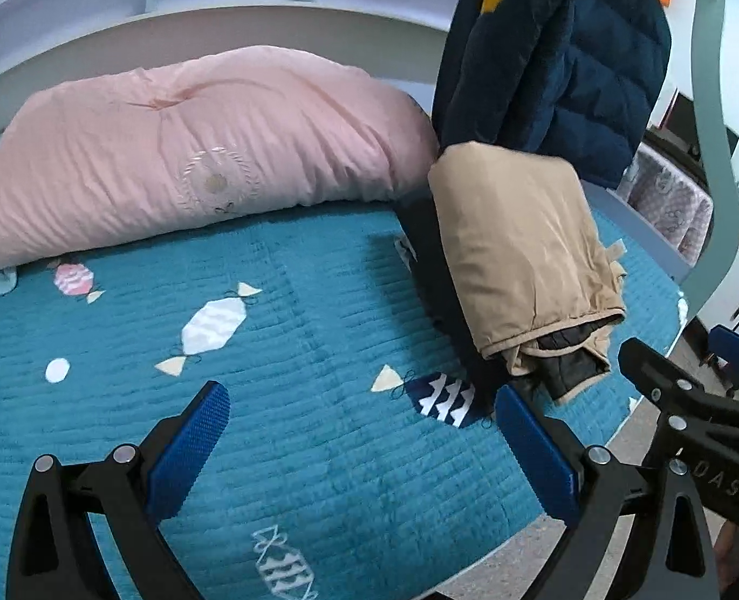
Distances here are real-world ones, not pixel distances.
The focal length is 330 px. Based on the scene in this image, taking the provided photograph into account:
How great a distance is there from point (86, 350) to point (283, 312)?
0.933 ft

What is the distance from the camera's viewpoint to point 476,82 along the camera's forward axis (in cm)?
40.3

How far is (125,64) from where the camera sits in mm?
553

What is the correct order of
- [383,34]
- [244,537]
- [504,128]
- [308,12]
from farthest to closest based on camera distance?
[383,34], [308,12], [504,128], [244,537]

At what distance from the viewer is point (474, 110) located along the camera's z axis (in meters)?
0.432

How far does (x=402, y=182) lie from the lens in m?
0.548

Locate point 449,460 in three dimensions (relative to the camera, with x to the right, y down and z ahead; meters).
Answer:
(0.084, 0.168, 0.312)

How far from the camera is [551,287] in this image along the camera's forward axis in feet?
0.972

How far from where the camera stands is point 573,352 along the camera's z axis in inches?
11.99

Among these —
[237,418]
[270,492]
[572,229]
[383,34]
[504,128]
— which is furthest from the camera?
[383,34]

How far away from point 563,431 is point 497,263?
0.821ft

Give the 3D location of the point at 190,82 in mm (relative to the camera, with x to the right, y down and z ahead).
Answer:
(-328, -398, 443)

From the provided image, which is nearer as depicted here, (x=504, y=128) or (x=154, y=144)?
(x=154, y=144)

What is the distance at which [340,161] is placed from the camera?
48.1 centimetres

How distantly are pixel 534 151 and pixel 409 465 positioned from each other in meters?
0.582

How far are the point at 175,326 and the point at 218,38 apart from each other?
0.833m

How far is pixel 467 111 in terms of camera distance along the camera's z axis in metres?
0.442

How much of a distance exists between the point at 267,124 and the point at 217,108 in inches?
3.52

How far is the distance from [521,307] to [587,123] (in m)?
0.554

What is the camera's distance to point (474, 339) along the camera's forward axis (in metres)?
0.318

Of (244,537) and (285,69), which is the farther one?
(285,69)

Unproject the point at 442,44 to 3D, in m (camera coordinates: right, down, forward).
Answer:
(0.273, -0.930, 0.923)

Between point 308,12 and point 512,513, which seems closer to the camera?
point 512,513
